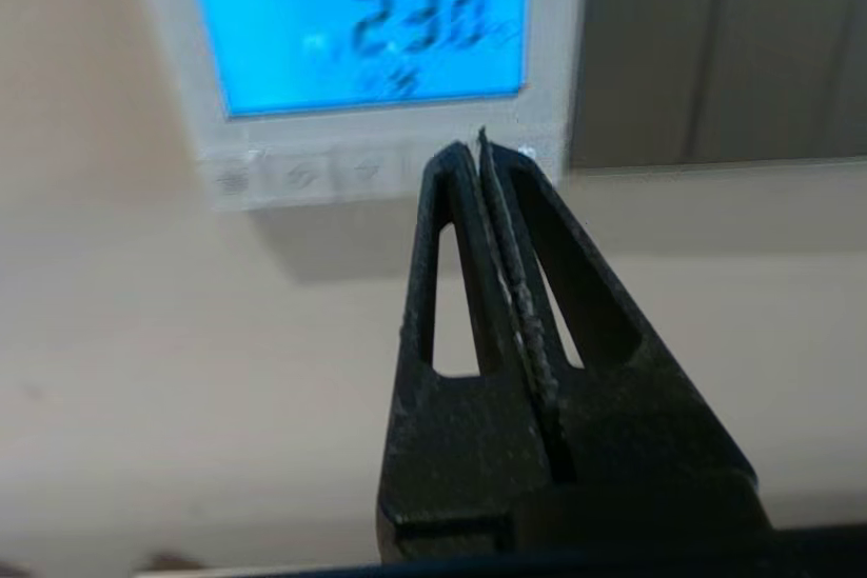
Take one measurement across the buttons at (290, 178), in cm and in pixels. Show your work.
True span ≈ 1.4 cm
Edge pixels: (268, 180), (330, 176)
Apparent span = √((330 − 268)² + (180 − 176)²) = 62 px
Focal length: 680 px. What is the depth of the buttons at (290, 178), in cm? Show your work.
Depth = focal length × true span / apparent span = 680 × 1.4 / 62 = 15.4 cm
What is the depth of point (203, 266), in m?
0.197
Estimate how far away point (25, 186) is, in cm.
18.0
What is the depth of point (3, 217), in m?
0.186
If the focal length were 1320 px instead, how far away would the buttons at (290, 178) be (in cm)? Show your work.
Depth = focal length × true span / apparent span = 1320 × 1.4 / 62 = 29.8 cm
